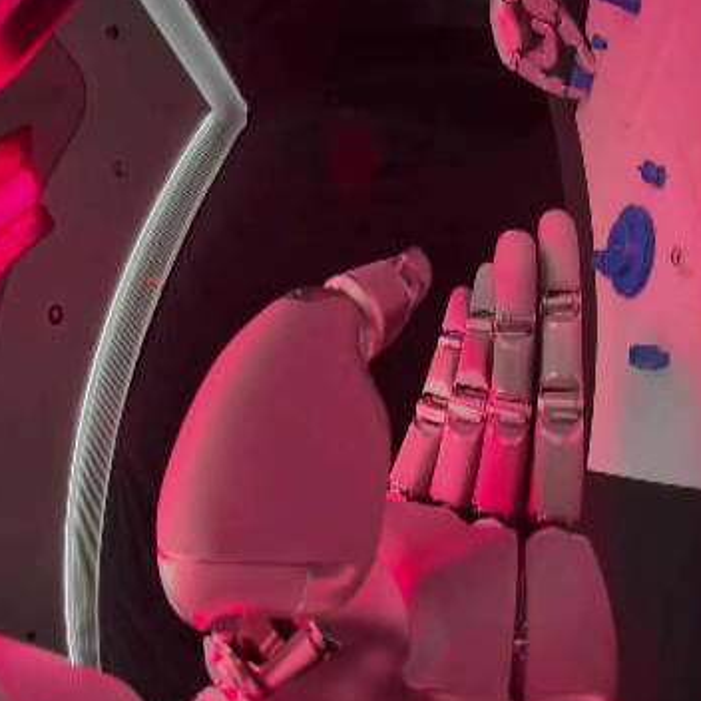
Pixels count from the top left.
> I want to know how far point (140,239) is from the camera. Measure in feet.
4.1
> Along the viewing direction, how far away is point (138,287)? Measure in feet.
4.0
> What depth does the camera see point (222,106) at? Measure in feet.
5.4
